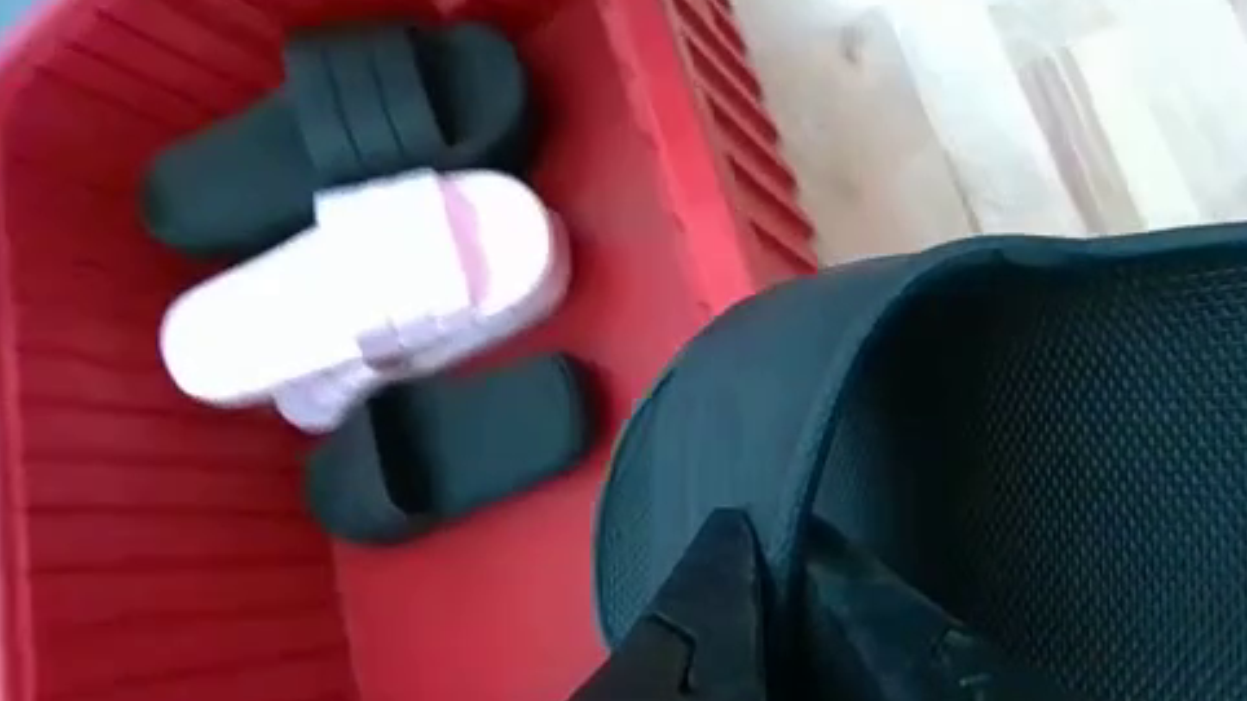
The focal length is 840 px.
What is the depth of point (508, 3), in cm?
53.4
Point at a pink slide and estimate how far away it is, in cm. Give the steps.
Pixel: (425, 270)
Opposite edges: (180, 386), (538, 201)
Size in the image = √((538 - 180)² + (386 - 201)²) = 403 px
Physical size ≈ 23.9 cm
Distance = focal length × physical size / size in the image = 840 × 23.9 / 403 = 49.8 cm
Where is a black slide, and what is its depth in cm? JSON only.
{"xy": [402, 99], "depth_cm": 48.8}
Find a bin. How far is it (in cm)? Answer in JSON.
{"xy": [190, 624], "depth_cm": 48.2}
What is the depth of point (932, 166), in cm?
43.8
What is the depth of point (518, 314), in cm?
49.3
